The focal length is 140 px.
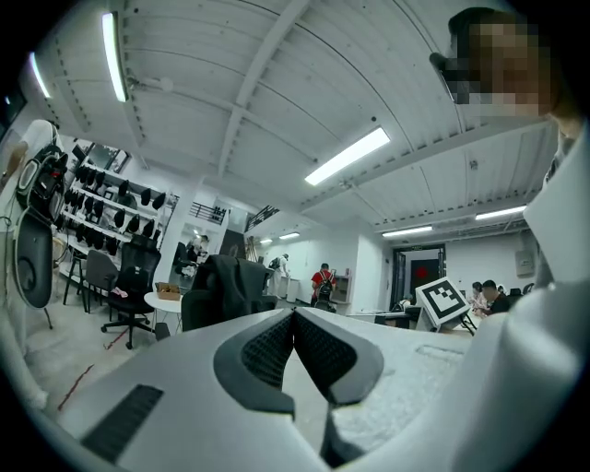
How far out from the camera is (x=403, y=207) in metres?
2.66

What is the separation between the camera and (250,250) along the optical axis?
5.72 metres

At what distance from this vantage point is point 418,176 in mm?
1738

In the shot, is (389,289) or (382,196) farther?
(389,289)

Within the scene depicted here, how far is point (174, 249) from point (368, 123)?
3479 mm

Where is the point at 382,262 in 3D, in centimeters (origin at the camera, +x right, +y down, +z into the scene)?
(283.6, 80.8, 402.1)

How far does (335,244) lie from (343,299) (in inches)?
59.15

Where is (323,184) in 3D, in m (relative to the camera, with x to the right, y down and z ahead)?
(0.580, -1.042, 2.641)

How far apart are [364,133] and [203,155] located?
9.187 ft

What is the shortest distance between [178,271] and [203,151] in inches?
92.15

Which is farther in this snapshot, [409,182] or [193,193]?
[193,193]

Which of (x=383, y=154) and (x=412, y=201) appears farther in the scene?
(x=412, y=201)

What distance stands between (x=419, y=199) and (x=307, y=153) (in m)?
2.43

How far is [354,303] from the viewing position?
3081mm

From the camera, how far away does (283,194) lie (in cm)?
329.1

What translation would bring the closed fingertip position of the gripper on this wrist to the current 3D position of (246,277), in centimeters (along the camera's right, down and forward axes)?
(-19.3, 10.3, 41.0)

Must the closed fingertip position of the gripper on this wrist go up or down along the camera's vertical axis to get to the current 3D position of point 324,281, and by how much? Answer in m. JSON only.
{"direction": "down", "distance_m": 0.870}

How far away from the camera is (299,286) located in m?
4.57

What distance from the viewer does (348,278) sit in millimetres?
3317

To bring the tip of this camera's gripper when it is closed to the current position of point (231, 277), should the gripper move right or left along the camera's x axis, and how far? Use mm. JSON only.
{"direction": "left", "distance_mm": 237}

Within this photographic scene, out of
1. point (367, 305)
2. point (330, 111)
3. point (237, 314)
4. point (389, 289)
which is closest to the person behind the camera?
point (237, 314)

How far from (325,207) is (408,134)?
2.43 m

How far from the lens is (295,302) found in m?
4.23

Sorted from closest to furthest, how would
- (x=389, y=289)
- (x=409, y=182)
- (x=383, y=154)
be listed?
(x=383, y=154) → (x=409, y=182) → (x=389, y=289)

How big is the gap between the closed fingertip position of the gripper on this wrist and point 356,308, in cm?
379.6

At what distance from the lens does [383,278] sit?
13.137 feet

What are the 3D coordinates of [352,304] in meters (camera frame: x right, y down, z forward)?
(1.417, 1.632, 3.035)
